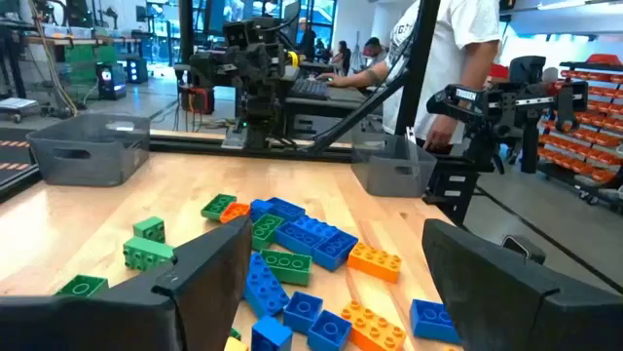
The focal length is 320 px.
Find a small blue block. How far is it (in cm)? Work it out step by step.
Position in the image: (302, 311)
Edges: (288, 304), (314, 319)
Apparent size = sqrt((314 - 288)^2 + (319 - 304)^2) = 30 px
Actual size: about 3.1 cm
Distance from the camera = focal length * actual size / apparent size = 320 * 3.1 / 30 = 33.1 cm
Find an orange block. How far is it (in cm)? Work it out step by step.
Position in the image: (371, 259)
Edges: (351, 252), (398, 271)
Apparent size = sqrt((398 - 351)^2 + (271 - 252)^2) = 51 px
Actual size: about 6.4 cm
Distance from the camera = focal length * actual size / apparent size = 320 * 6.4 / 51 = 40.2 cm
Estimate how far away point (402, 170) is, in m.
0.633
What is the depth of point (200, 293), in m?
0.068
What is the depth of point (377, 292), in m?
0.382
